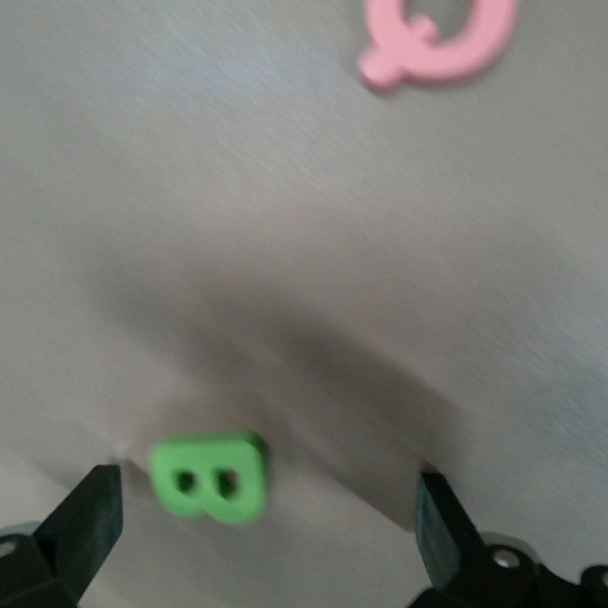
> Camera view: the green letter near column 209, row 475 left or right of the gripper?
left
